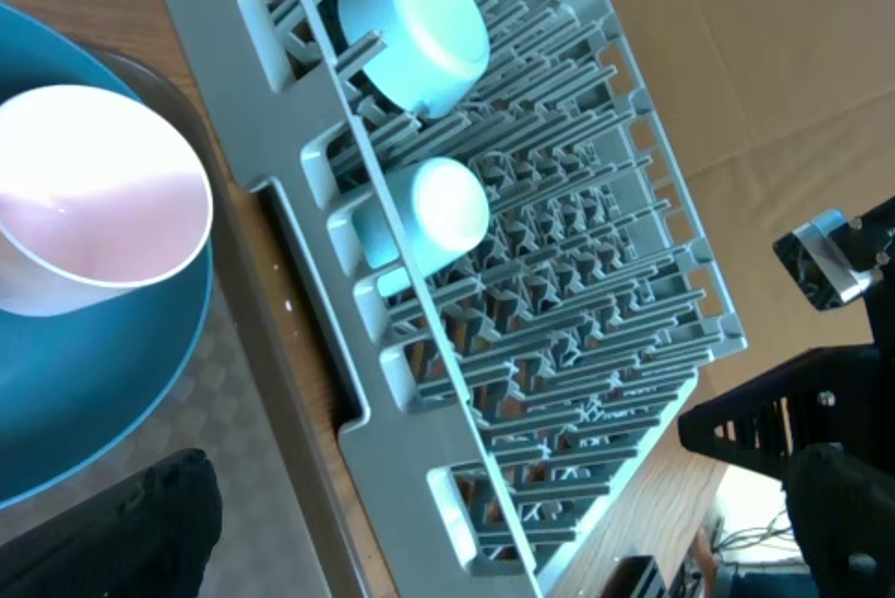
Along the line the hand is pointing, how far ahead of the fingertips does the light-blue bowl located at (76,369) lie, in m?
0.138 m
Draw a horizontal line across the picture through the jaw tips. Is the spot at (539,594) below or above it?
below
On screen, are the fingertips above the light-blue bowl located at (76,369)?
no
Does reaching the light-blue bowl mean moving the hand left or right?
left
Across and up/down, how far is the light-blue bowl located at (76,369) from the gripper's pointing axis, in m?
0.180 m to the left / 0.080 m down
